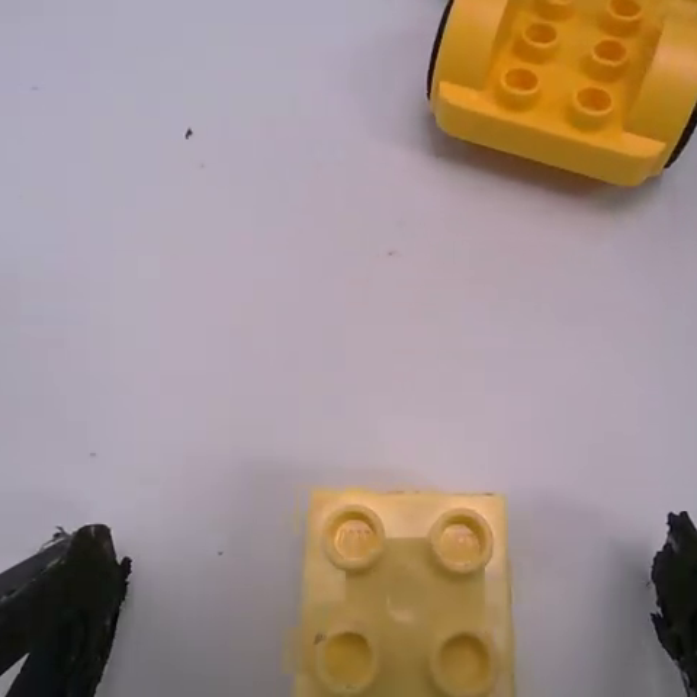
**Question:** how far r the fingers from the pale yellow studded brick seen at x=405, y=610
**Answer:** approx. 1.1 centimetres

